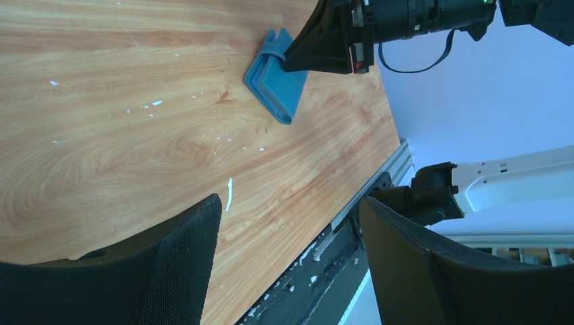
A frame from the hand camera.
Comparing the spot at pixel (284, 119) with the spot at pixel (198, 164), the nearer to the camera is the spot at pixel (198, 164).
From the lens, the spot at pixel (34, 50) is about 0.19 meters away.
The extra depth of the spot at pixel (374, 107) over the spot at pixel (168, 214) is 0.40 meters.
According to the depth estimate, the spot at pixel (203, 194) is 0.27 meters from the camera.
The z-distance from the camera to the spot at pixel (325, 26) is 0.28 meters.
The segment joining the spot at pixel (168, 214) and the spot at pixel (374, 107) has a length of 0.52 meters.
